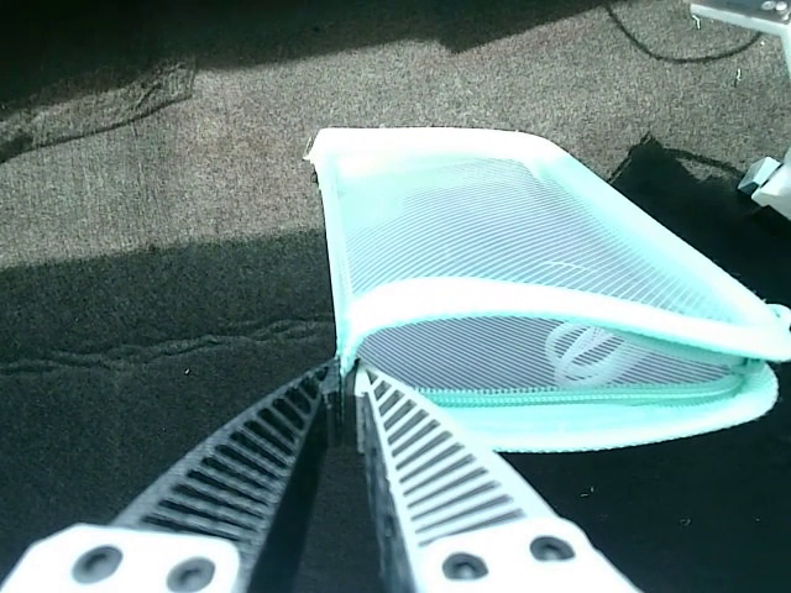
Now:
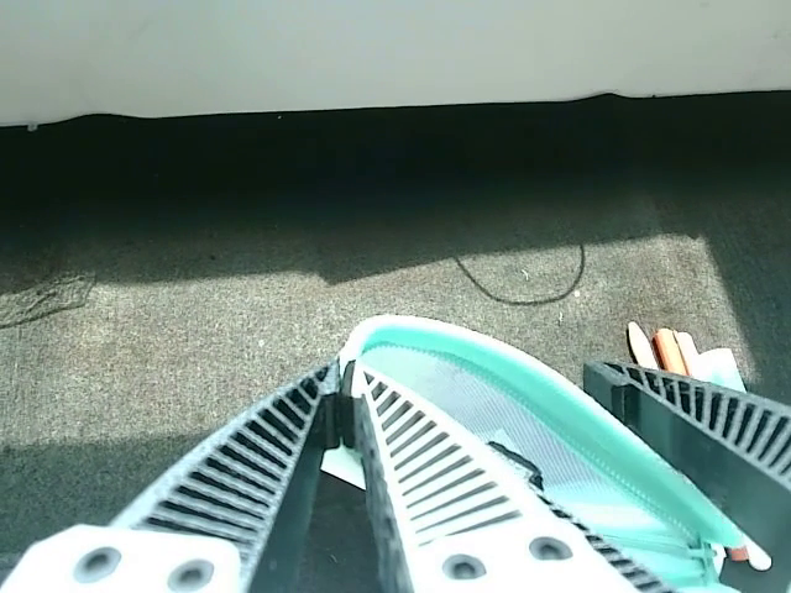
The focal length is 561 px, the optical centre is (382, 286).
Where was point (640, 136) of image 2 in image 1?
out of view
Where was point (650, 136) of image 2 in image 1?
out of view
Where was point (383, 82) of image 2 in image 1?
out of view
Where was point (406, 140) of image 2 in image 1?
out of view
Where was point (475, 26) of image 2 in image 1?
out of view
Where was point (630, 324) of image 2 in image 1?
out of view
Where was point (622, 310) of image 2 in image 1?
out of view
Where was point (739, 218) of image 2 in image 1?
out of view
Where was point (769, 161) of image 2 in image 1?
out of view
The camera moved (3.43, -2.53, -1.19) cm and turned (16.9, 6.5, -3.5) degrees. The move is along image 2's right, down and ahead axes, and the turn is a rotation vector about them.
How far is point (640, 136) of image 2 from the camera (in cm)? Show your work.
Same point in image 1: out of view, so can't triangulate
Depth ≈ 36.3 cm
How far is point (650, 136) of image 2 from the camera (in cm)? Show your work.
Same point in image 1: out of view, so can't triangulate
Depth ≈ 36.3 cm
